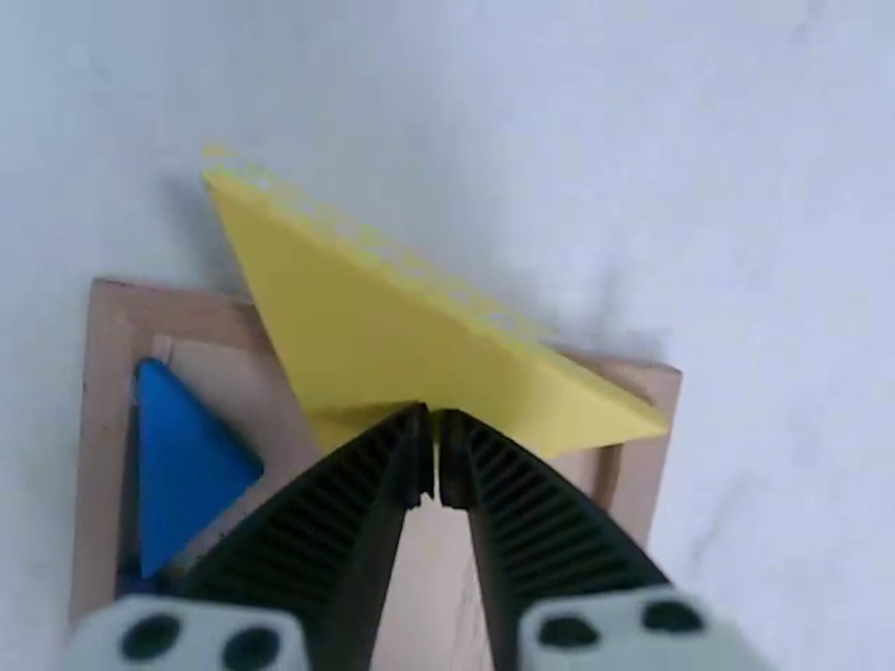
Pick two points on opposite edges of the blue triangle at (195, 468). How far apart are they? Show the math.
True span ≈ 2.9 cm
Endpoints: (138, 469), (261, 467)
Apparent span = √((261 - 138)² + (469 - 467)²) = 123 px
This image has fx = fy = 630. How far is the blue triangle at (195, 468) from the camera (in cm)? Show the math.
Depth = focal length × true span / apparent span = 630 × 2.9 / 123 = 14.9 cm
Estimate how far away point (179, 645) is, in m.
0.07
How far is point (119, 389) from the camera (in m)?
0.15
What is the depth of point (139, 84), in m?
0.15
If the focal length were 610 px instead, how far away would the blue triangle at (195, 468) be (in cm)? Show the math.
Depth = focal length × true span / apparent span = 610 × 2.9 / 123 = 14.4 cm
